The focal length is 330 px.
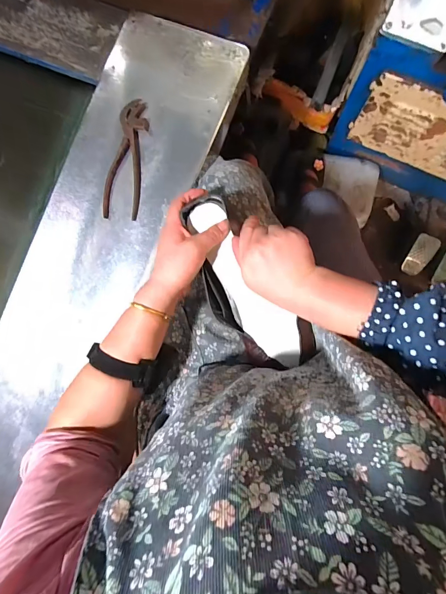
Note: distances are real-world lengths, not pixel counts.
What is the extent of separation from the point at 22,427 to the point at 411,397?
605 millimetres

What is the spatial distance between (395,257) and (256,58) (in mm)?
846

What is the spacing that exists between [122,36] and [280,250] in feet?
1.628

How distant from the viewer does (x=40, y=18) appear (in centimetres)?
60.1

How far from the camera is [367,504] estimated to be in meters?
0.197

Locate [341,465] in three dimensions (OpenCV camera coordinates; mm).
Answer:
(80, 114, 226)

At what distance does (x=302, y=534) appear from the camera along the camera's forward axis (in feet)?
0.596

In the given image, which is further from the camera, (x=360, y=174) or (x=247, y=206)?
(x=360, y=174)

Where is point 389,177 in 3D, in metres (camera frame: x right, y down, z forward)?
(0.578, -0.416, 1.161)

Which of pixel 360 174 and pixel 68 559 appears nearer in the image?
pixel 68 559

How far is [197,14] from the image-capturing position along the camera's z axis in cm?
63.3

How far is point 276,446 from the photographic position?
0.836ft

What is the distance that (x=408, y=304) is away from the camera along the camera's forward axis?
1.061 feet

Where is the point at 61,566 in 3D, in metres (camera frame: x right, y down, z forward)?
(-0.103, 0.172, 0.212)

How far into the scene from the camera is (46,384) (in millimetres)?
579

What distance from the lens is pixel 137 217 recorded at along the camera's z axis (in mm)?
563

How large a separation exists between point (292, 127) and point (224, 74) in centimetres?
50.3

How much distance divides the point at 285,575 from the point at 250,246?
30.3 cm

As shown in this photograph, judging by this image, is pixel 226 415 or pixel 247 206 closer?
pixel 226 415

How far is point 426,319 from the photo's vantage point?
0.313 meters

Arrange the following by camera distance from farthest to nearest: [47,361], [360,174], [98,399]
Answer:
[360,174], [47,361], [98,399]

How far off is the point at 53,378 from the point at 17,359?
7.1 centimetres

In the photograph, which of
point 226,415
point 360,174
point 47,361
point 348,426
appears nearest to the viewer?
point 348,426
